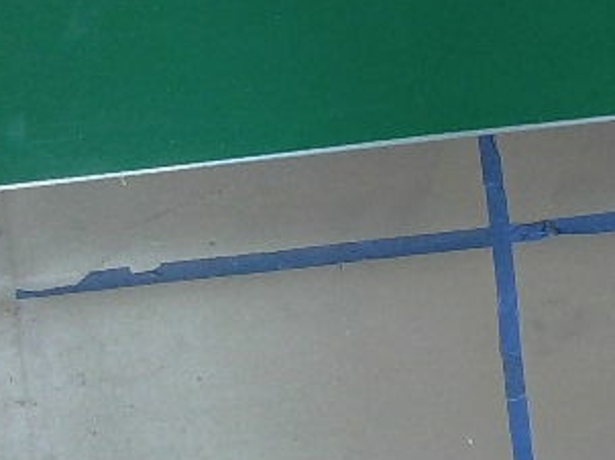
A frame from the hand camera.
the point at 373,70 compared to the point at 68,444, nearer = The point at 373,70
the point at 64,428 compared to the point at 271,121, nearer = The point at 271,121
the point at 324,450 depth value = 0.492 metres
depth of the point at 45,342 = 0.500 metres
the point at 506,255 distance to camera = 0.479 metres
